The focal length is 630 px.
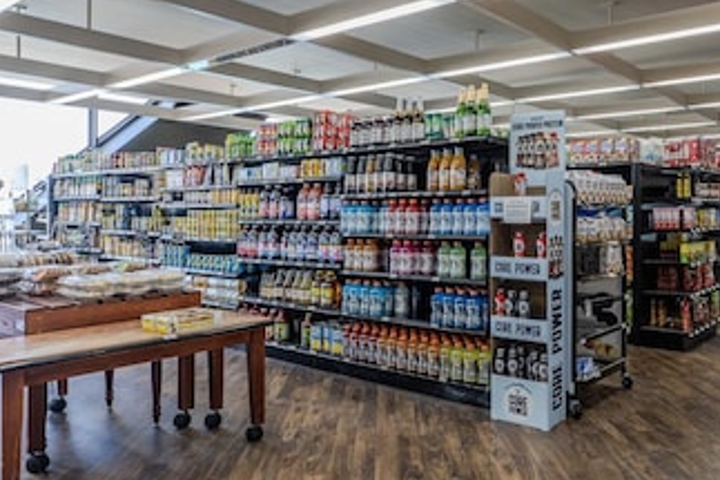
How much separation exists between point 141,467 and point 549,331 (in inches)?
98.5

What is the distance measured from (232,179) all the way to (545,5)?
4050 millimetres

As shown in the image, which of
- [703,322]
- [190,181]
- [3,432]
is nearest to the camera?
[3,432]

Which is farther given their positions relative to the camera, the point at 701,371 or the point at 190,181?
the point at 190,181

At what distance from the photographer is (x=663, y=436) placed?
3688 mm

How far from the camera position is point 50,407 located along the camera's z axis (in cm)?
515

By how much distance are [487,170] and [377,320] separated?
1.54 m

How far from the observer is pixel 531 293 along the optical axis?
4.23 m

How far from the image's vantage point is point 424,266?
4.92 meters

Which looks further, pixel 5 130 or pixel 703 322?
pixel 5 130

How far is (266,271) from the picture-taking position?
6.68 meters

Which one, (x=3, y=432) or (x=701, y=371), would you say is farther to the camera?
(x=701, y=371)

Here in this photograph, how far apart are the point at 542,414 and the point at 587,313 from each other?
1.10 metres

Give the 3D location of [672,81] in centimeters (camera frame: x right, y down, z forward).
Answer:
(448, -229, 833)

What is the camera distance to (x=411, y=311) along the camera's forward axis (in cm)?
514

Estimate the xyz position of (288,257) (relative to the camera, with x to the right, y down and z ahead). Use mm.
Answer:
(-594, 160, 6119)

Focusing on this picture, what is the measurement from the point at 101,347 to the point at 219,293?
348 cm

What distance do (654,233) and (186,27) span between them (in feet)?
21.9

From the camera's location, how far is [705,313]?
248 inches

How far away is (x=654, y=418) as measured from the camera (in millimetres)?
4020

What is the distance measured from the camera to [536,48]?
7.17 m

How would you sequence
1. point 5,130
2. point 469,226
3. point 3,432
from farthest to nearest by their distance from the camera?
point 5,130
point 469,226
point 3,432

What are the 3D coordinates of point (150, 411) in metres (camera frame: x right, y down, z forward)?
(-1.41, 1.21, 4.93)
